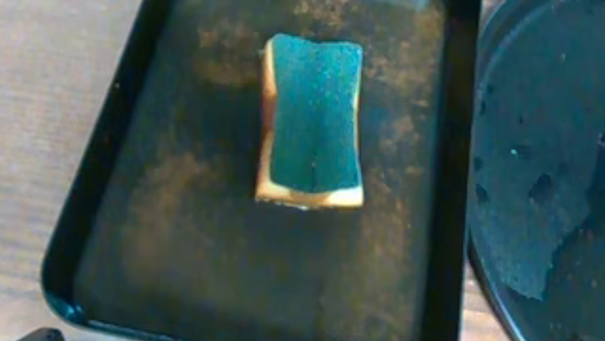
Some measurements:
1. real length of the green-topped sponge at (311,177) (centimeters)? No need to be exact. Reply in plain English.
Judging from the image, the green-topped sponge at (311,177) is about 9 cm long.
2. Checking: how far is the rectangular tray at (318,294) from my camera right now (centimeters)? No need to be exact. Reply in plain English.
The rectangular tray at (318,294) has a depth from the camera of 31 cm.
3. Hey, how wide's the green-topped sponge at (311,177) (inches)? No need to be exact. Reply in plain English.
From the image, the width of the green-topped sponge at (311,177) is estimated at 2 in.
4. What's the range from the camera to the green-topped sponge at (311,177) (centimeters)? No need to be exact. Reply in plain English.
The camera sees the green-topped sponge at (311,177) at a depth of 31 cm.
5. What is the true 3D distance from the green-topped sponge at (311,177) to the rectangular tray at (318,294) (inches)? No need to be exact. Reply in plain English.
The distance from the green-topped sponge at (311,177) to the rectangular tray at (318,294) is 2 in.
